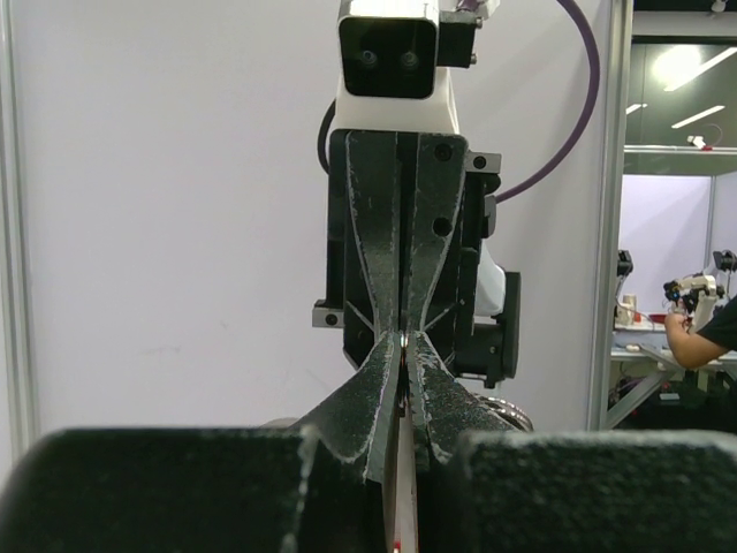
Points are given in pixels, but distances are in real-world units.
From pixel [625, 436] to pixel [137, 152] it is 956 millimeters.
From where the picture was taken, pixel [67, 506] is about 32 millimeters away.
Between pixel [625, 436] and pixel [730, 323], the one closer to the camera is pixel [625, 436].
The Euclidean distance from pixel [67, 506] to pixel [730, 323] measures 1918 millimeters.
